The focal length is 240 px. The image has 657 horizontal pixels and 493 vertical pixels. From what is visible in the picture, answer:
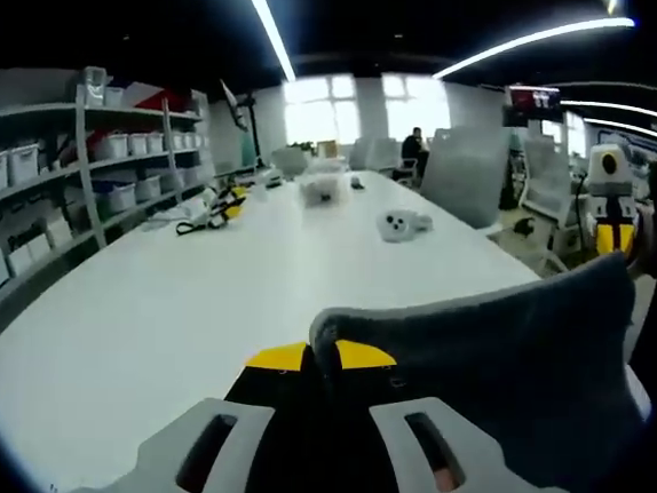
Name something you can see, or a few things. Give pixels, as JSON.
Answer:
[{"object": "black cable", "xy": [185, 229]}]

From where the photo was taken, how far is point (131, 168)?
239.2cm

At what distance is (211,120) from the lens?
4.523 m

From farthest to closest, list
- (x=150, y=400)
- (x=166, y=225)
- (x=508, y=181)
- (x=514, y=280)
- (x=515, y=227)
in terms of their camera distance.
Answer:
(x=508, y=181) → (x=515, y=227) → (x=166, y=225) → (x=514, y=280) → (x=150, y=400)

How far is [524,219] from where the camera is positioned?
2116 mm

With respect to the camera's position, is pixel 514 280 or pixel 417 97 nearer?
pixel 514 280

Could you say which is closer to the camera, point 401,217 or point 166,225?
point 401,217

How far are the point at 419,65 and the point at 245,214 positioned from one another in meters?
5.750

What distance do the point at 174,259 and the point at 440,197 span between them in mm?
958

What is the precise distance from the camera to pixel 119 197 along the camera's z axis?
179.7 cm

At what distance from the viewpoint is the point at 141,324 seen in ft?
0.886

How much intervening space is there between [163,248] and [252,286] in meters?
0.396

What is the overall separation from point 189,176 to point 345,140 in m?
3.506

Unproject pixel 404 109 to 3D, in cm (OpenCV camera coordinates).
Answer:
(187.3, -327.9, 498.1)

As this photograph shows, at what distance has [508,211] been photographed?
2852mm

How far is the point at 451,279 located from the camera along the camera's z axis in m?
0.321

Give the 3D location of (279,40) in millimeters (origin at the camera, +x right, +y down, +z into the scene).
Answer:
(-632, -2784, 2361)

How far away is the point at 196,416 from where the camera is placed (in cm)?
5.1
